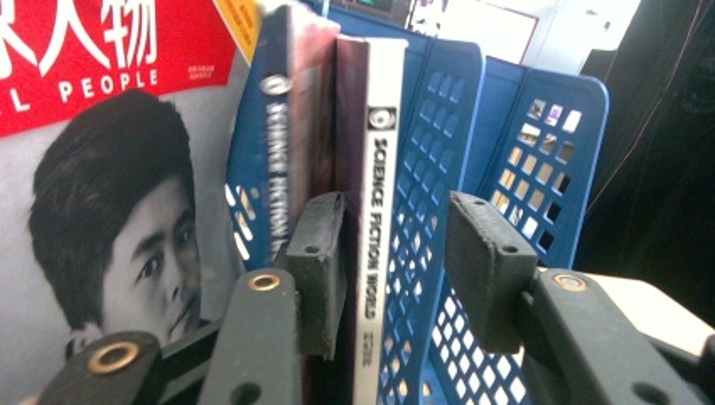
Input: Not the pixel distance, the real one: how far is the point at (194, 26) from the point at (186, 53)?
Output: Roughly 1.4 centimeters
Input: Estimate depth: the point at (683, 56).
Output: Roughly 122.2 centimeters
Input: What's the camera depth reading for the point at (634, 294)?
Output: Roughly 60.6 centimeters
Input: Which is the far one, the point at (424, 103) or the point at (186, 53)?
Output: The point at (424, 103)
Input: Compare the depth of the point at (520, 201) and the point at (553, 259); which is closer to the camera?
Output: The point at (553, 259)
Input: Estimate how far from the lens the point at (194, 26) is.
Output: Roughly 17.9 centimeters
